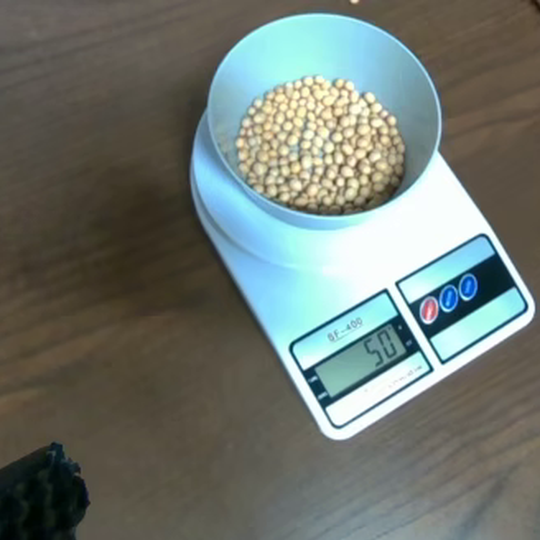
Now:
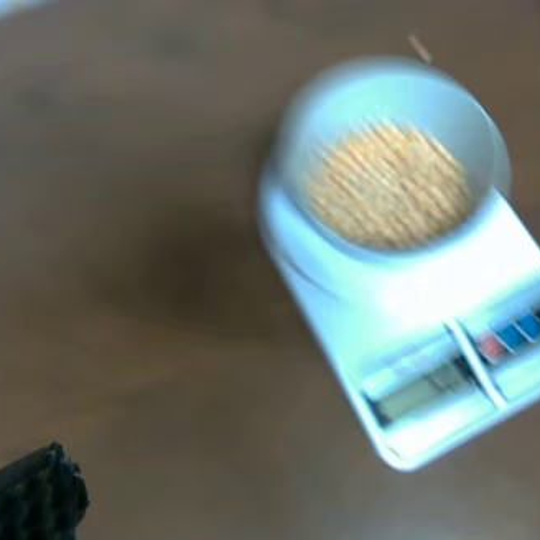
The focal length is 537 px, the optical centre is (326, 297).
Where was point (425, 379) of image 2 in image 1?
[364, 346]
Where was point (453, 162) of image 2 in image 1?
[388, 120]
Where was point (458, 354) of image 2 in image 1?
[397, 319]
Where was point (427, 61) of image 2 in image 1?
[355, 4]
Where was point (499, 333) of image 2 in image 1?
[437, 295]
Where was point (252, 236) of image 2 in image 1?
[178, 199]
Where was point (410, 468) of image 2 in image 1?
[347, 437]
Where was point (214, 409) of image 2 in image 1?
[145, 385]
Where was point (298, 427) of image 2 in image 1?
[235, 399]
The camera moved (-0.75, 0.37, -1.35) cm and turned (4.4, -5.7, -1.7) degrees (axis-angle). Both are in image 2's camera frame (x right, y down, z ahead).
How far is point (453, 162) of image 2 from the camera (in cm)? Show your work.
Match in image 1: (388, 120)
Lens distortion: small
Corrected for the turn = (388, 120) rotated by (-4.4, 5.7, 1.7) degrees = (446, 165)
Parallax in x = 446 − 453 = -7 px, too small to triangulate
Depth ≈ 33.3 cm
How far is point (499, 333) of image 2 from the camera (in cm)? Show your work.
Match in image 1: (437, 295)
Lens distortion: small
Corrected for the turn = (437, 295) rotated by (-4.4, 5.7, 1.7) degrees = (494, 341)
Parallax in y = 341 − 333 = 8 px, too small to triangulate
Depth ≈ 32.7 cm
